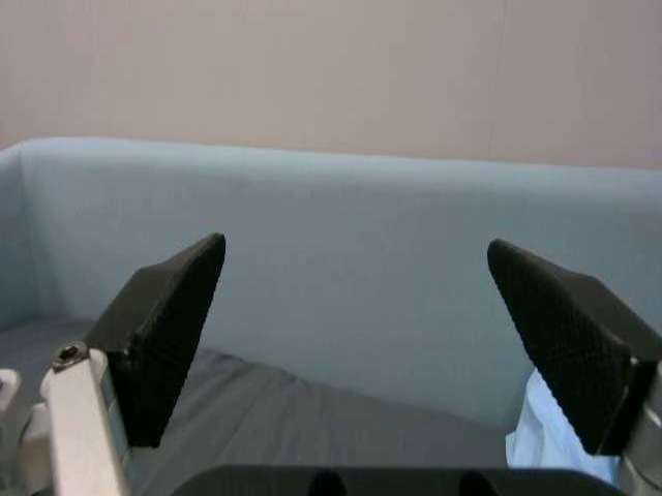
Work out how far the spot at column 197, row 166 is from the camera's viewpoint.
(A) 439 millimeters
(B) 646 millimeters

A

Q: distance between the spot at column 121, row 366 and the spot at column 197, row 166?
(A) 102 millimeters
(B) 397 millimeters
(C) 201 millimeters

B

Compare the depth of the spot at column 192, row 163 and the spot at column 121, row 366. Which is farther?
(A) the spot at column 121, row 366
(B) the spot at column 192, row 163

B

